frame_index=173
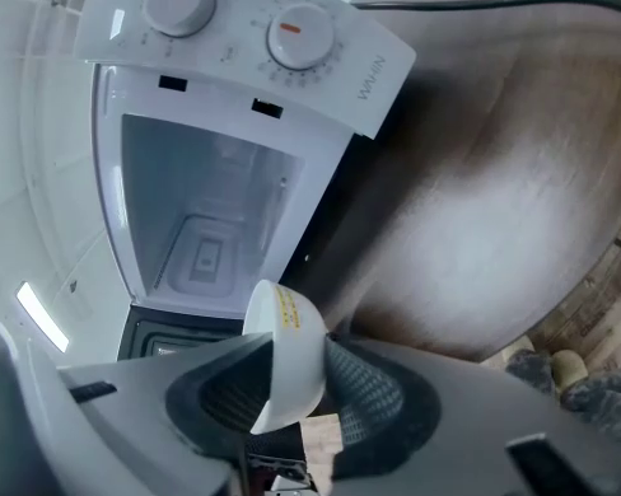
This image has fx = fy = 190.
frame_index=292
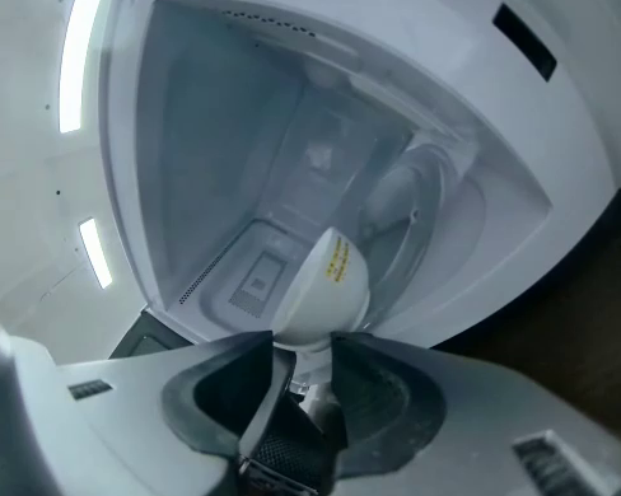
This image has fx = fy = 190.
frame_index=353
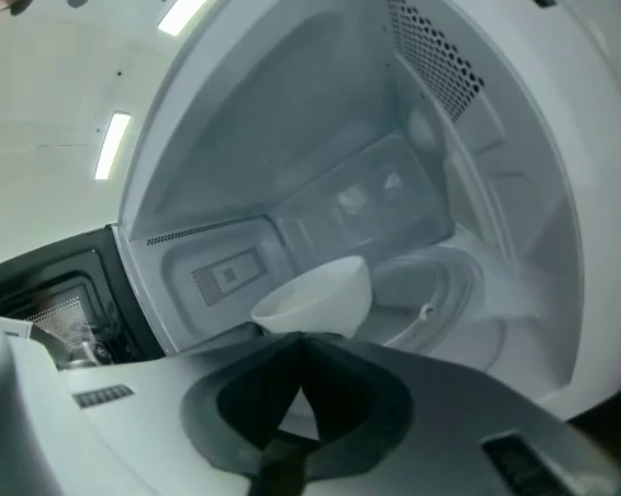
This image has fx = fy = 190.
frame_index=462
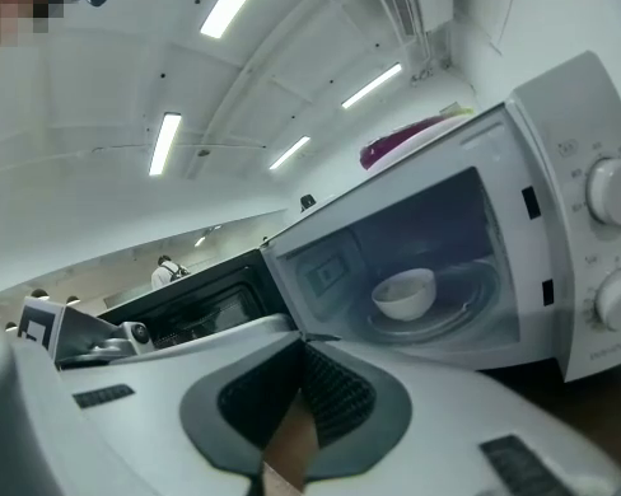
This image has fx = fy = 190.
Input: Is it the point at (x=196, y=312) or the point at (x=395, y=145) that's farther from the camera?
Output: The point at (x=196, y=312) lies farther out.
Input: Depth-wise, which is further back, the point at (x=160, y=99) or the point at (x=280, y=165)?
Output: It would be the point at (x=280, y=165).
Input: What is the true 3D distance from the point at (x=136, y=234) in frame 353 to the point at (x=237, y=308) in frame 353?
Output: Around 17 centimetres.
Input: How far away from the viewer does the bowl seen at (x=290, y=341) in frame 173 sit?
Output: 10 centimetres, roughly.
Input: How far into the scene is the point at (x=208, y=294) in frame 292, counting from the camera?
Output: Around 25 centimetres.
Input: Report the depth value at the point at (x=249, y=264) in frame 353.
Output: Somewhere near 33 centimetres.
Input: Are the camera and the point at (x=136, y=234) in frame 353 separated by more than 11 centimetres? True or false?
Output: True
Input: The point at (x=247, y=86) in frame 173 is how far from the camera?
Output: About 10 centimetres from the camera.
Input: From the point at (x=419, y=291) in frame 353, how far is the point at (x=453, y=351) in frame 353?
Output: Around 7 centimetres, point to point.
